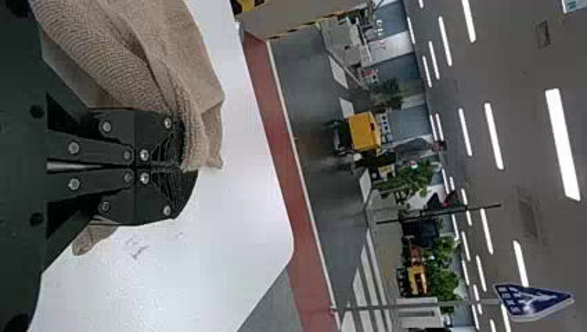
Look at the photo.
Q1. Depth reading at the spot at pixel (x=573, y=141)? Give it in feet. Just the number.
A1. 10.2

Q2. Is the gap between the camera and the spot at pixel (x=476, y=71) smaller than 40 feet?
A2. Yes

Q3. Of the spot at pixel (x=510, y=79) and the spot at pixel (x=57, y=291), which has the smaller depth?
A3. spot at pixel (x=57, y=291)

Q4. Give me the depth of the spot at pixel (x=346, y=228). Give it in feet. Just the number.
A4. 15.0

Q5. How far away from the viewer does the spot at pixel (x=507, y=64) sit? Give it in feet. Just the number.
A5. 14.3

